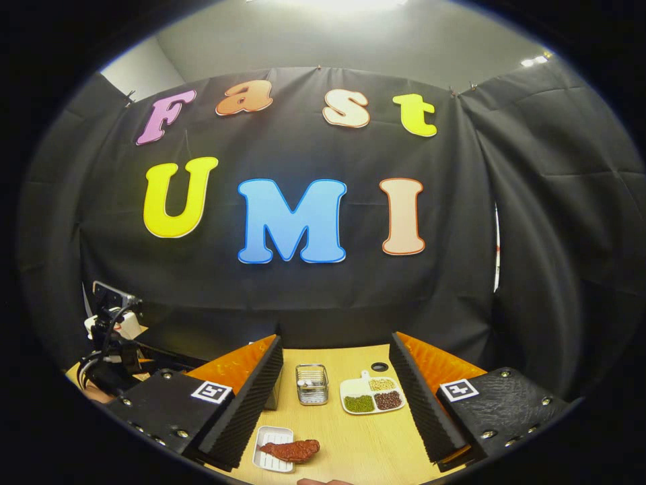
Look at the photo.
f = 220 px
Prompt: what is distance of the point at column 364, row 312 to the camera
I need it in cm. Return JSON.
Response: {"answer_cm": 64.9}

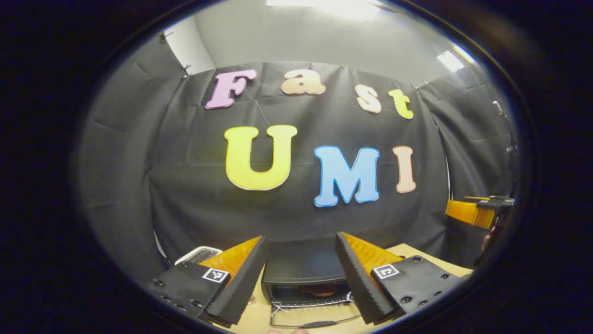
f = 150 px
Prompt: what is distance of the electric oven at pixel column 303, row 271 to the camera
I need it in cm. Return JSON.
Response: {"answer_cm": 33.3}

